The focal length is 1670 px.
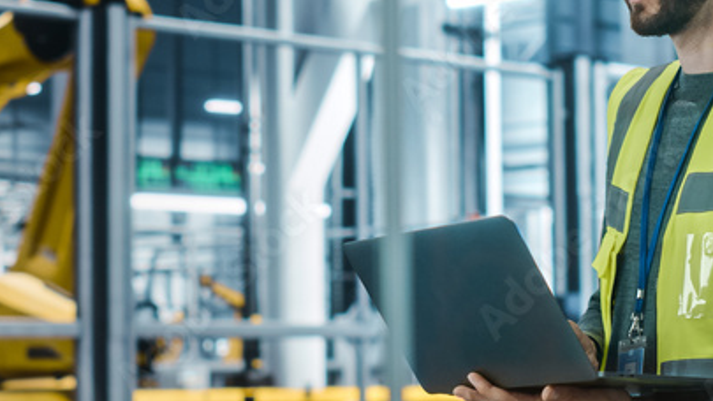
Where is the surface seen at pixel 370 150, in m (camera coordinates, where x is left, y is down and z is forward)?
(-0.10, -0.34, 11.26)

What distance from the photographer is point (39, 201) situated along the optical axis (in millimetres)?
8006

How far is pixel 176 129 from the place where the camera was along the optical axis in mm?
24169

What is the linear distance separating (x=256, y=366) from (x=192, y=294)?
10.3 ft

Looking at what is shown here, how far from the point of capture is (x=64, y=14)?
694 cm

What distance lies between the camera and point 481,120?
55.9 ft

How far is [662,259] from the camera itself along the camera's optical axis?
1.90 m

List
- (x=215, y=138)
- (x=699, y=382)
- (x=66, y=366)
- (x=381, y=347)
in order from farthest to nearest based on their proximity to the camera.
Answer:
(x=215, y=138) → (x=381, y=347) → (x=66, y=366) → (x=699, y=382)

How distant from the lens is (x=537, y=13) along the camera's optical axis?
2068cm

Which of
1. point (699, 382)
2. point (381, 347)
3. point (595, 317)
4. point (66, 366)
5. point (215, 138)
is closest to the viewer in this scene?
point (699, 382)

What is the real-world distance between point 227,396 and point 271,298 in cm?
88

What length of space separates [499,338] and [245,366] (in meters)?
8.55

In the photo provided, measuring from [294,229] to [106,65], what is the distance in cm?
332

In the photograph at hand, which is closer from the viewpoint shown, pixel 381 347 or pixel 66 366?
pixel 66 366

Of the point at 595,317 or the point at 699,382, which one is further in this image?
the point at 595,317

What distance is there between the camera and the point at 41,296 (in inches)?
302

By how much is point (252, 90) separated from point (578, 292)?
8.30ft

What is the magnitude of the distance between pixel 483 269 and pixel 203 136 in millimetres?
24868

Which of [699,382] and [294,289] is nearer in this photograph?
[699,382]

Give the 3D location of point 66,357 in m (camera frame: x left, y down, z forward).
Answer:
(1.32, 0.71, 7.62)

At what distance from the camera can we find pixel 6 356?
763 centimetres

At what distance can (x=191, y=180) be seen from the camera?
21224 millimetres

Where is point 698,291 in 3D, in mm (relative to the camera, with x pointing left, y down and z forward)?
(-380, 101, 1856)
